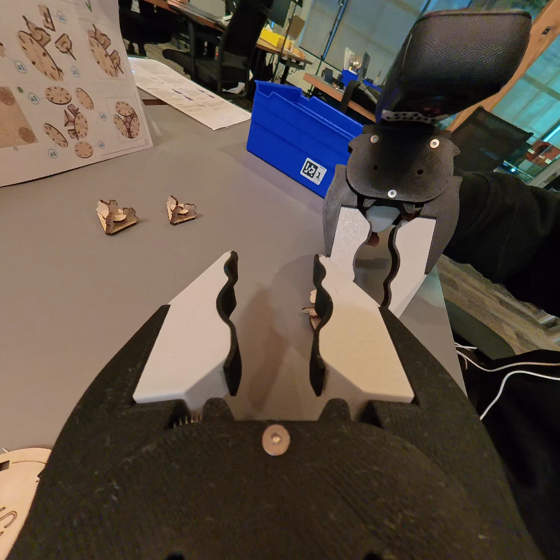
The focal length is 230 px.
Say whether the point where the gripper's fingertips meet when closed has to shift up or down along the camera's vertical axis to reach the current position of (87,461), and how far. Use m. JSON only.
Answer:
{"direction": "down", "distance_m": 0.053}

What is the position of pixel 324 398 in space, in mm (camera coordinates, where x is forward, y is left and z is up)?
(180, -34, -91)

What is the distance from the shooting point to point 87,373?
0.441 ft

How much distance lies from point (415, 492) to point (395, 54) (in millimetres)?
6704

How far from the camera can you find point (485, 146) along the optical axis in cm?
174.4

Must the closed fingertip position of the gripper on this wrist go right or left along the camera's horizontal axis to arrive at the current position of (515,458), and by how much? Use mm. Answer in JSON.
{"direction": "right", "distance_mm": 200}

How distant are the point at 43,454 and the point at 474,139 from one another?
8.441 feet

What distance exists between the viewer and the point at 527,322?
7.018 ft

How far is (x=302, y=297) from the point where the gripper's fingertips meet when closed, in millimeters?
98

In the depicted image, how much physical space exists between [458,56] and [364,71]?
7.158ft

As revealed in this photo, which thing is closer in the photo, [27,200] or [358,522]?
[358,522]

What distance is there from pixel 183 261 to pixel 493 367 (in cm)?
35.9

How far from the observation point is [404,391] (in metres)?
0.06

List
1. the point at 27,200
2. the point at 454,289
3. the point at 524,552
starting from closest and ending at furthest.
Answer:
the point at 524,552 < the point at 27,200 < the point at 454,289

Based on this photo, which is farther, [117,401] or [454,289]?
[454,289]

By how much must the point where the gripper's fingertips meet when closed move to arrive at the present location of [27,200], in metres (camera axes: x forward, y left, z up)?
(0.039, 0.206, 0.051)

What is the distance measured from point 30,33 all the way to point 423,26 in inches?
11.22

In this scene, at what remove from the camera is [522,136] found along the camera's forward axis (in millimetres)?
1630

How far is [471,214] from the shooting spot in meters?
0.27

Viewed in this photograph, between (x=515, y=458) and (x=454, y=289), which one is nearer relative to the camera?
(x=515, y=458)

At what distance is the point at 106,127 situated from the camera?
256 mm

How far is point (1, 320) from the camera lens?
0.14m

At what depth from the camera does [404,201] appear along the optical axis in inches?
6.72

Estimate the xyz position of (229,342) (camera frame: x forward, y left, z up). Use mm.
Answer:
(77, 17, -21)

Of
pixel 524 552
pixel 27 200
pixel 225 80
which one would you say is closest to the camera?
pixel 524 552

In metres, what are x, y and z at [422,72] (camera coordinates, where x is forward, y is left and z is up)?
(0.096, -0.058, 0.085)

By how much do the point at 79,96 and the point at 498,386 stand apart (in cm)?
51.1
